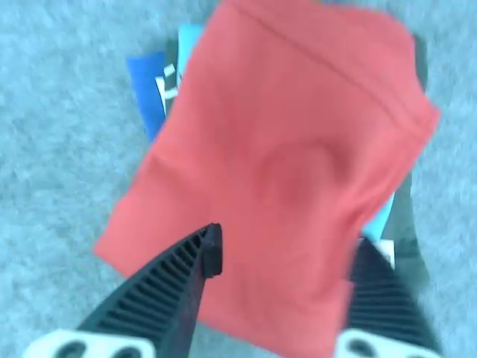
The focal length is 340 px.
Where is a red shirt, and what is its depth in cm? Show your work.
Position in the image: (298, 149)
Edges: (170, 111), (380, 208)
Size in pixels = √((380 − 170)² + (208 − 111)²) = 231 px
Real size ≈ 12.8 cm
Distance = focal length × real size / size in pixels = 340 × 12.8 / 231 = 18.8 cm
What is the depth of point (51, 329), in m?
0.25
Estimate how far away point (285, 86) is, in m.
0.19
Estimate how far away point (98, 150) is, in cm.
24.4
